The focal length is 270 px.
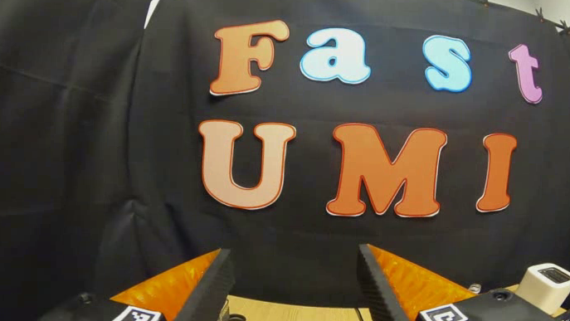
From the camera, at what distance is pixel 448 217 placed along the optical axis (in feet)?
2.215

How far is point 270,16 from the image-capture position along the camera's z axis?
0.776 meters

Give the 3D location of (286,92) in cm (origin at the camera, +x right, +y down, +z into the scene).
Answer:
(0.5, -22.7, 75.7)

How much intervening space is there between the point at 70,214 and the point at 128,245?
23.6 centimetres

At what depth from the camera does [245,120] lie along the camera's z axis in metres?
0.778

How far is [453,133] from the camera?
0.665m

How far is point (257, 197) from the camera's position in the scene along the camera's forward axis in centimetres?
77.1

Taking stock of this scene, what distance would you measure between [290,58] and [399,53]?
34.3 centimetres

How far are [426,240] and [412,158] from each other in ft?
0.977

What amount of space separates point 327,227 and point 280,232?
137 millimetres

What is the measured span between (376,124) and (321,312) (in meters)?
0.673

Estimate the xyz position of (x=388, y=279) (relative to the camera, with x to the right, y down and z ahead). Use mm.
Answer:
(49, 67, 110)

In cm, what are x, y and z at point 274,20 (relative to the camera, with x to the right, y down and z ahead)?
(-3.8, -52.9, 77.2)

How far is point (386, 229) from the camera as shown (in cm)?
71.0

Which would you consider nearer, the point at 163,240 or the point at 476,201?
the point at 476,201

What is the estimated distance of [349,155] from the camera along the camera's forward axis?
712 millimetres

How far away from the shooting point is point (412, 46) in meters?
0.691

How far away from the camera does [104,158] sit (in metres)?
0.667

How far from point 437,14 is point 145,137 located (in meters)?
1.126

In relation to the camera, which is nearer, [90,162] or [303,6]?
[90,162]
